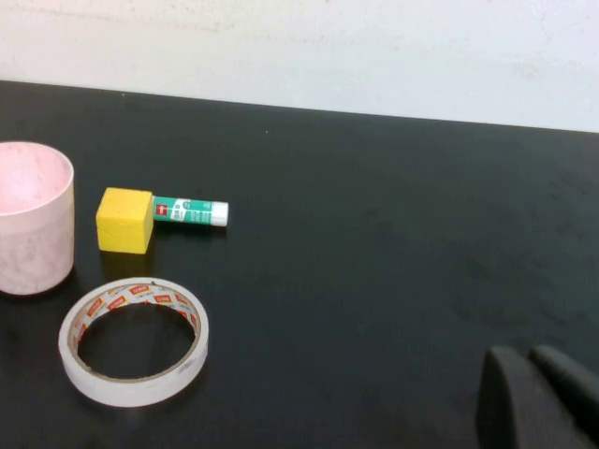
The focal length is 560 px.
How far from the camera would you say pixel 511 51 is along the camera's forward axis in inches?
26.57

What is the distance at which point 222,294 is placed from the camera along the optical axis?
1.436ft

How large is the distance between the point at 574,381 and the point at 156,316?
349mm

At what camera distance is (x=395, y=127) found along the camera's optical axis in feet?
2.185

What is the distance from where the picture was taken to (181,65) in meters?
0.659

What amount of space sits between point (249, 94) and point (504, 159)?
12.11 inches

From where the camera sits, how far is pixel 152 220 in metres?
0.474

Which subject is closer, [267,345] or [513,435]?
[513,435]

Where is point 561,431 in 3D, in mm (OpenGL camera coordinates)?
(39, -29, -84)

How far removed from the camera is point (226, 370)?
38.8cm

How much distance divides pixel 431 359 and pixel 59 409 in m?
0.256

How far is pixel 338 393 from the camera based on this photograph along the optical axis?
0.386 metres

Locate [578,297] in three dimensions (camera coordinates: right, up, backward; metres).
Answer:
(0.246, -0.057, -0.490)

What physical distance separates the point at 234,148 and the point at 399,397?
12.44 inches

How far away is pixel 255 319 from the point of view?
1.391 ft

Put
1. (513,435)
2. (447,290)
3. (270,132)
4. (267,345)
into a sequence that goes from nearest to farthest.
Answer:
1. (513,435)
2. (267,345)
3. (447,290)
4. (270,132)

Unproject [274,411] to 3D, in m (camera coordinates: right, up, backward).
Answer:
(-0.011, -0.117, -0.370)

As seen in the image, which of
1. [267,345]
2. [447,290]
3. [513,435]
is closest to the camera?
[513,435]

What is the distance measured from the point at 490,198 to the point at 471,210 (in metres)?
0.037

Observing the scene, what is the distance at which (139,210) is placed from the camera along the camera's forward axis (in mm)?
448

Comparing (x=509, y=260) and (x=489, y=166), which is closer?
(x=509, y=260)

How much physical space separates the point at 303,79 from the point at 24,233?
1.325ft

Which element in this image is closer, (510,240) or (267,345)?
(267,345)
